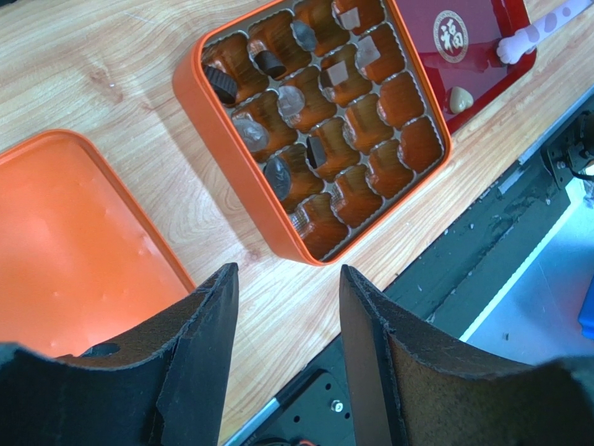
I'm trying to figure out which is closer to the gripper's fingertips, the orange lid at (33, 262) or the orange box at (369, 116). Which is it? the orange lid
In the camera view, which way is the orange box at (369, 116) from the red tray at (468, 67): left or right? left
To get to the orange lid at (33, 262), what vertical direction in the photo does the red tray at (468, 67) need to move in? down
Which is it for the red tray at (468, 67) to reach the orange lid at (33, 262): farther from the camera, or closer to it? closer
